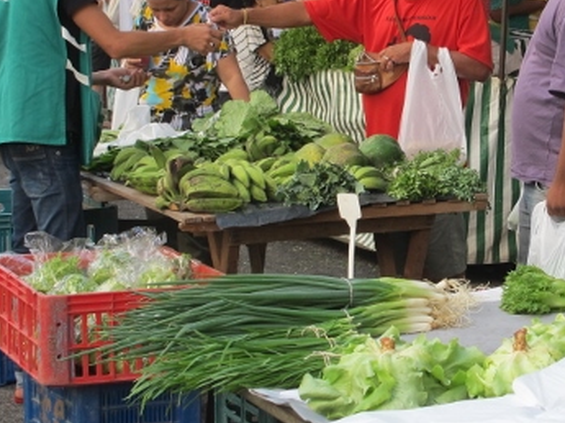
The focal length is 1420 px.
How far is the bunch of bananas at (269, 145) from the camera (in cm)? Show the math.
Edge pixels: (246, 152), (284, 142)
True span ≈ 19.8 cm
Span in the image = √((284 − 246)² + (152 − 142)²) = 39 px
Depth = focal length × true span ÷ span in the image = 1420 × 19.8 ÷ 39 = 720.9 cm
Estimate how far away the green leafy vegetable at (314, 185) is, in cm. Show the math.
Edge pixels: (286, 180), (362, 192)
True span ≈ 32.9 cm
Span in the image = √((362 − 286)² + (192 − 180)²) = 77 px
Depth = focal length × true span ÷ span in the image = 1420 × 32.9 ÷ 77 = 606.7 cm
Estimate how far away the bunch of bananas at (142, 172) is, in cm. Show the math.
Edge pixels: (115, 157), (164, 176)
True span ≈ 25.9 cm
Span in the image = √((164 − 115)² + (176 − 157)²) = 53 px
Depth = focal length × true span ÷ span in the image = 1420 × 25.9 ÷ 53 = 693.9 cm
